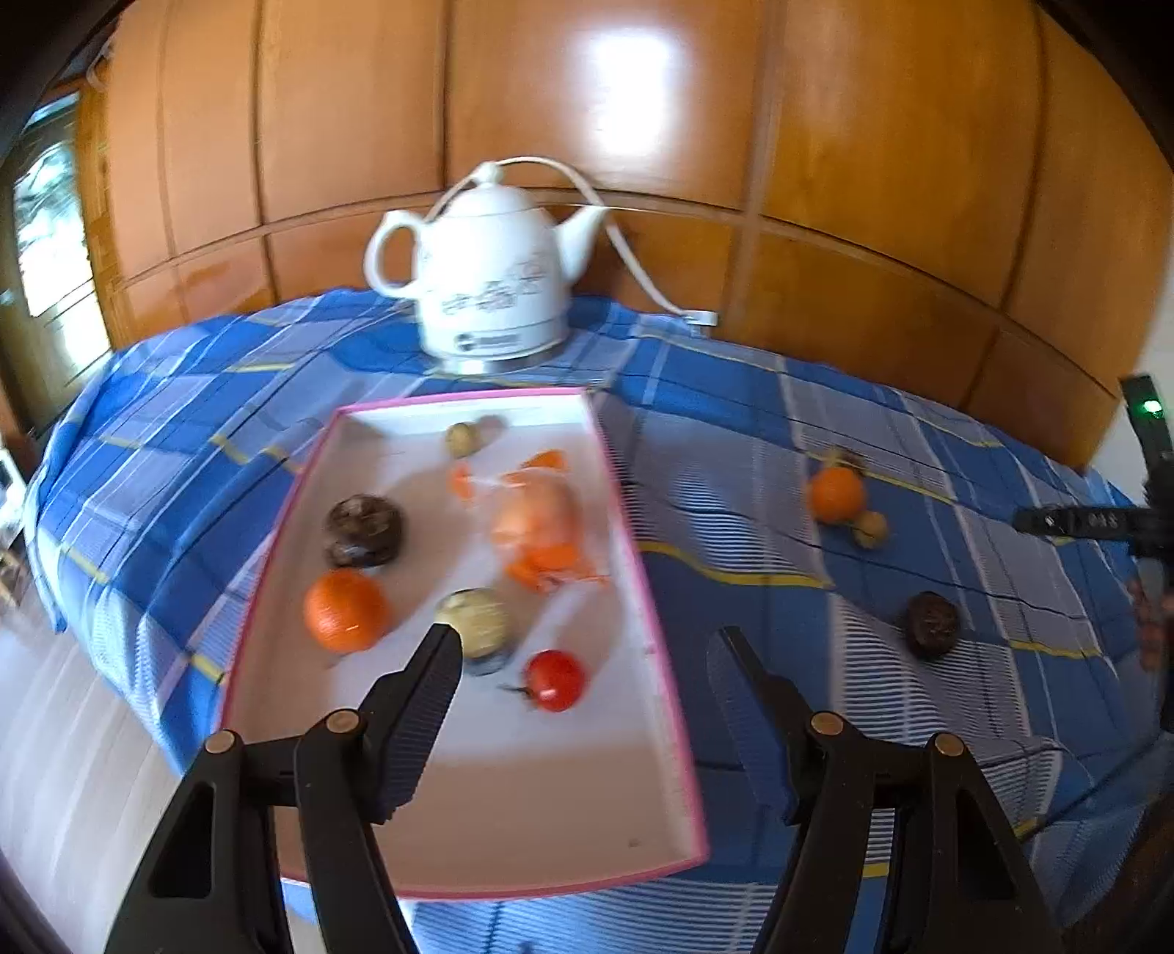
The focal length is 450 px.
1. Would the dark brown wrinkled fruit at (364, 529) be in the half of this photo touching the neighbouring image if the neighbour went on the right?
No
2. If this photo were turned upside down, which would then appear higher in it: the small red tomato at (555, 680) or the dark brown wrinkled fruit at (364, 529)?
The small red tomato
